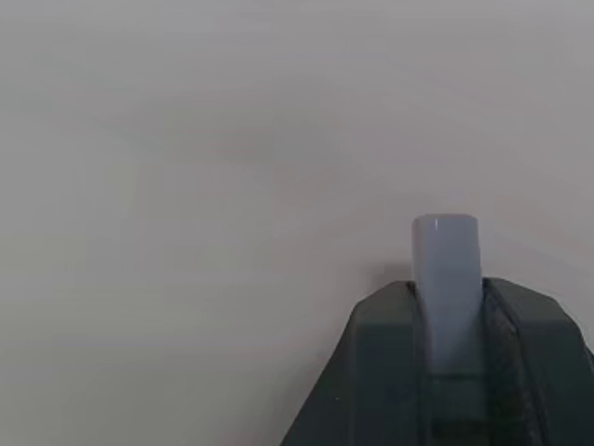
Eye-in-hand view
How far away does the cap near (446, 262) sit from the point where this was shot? It's about 0.090m away.
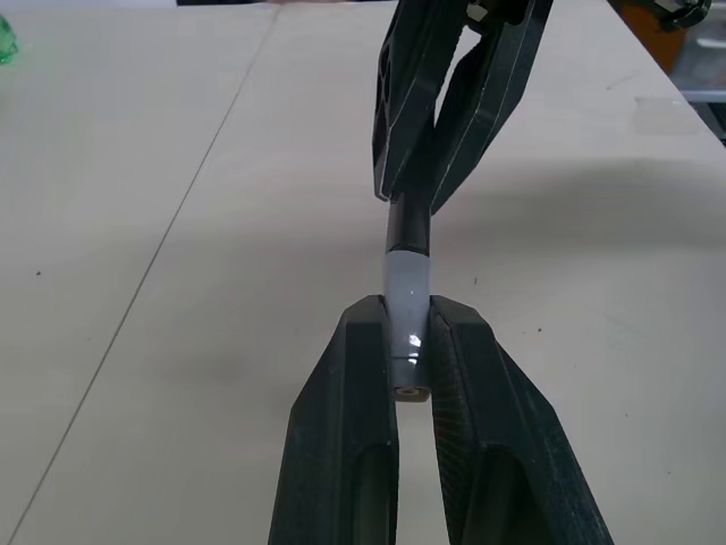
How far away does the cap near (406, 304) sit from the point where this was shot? It's about 0.092m away.
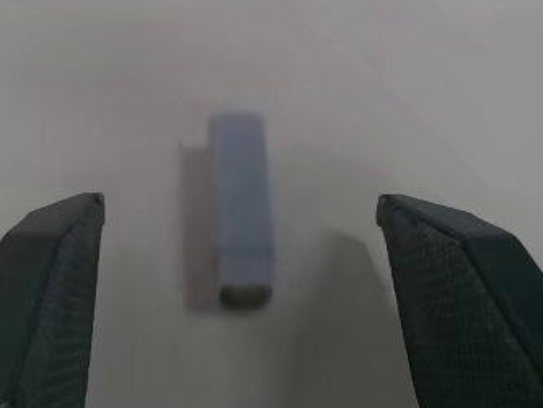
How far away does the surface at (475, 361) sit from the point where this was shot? It's about 0.075m away.
